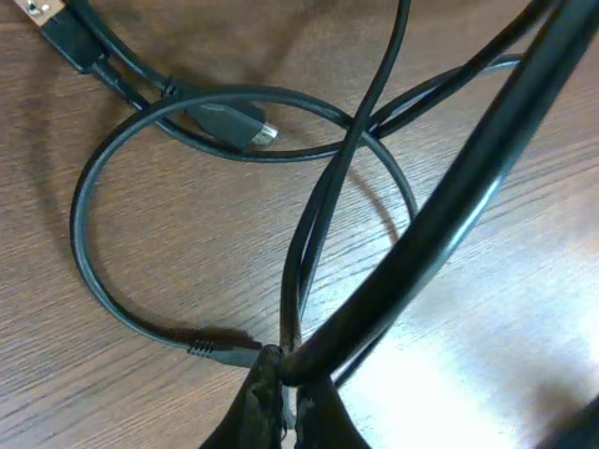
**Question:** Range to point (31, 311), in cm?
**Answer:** 17.0 cm, roughly.

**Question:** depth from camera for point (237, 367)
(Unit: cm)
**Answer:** Maybe 22.6 cm.

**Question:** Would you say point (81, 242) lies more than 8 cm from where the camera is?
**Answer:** yes

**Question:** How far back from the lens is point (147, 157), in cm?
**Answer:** About 17.8 cm.

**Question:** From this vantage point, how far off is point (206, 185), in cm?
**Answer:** I'd estimate 19.4 cm.

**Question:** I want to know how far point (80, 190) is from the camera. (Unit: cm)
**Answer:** 16.3 cm.

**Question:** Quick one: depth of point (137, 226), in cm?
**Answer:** Depth: 18.3 cm.

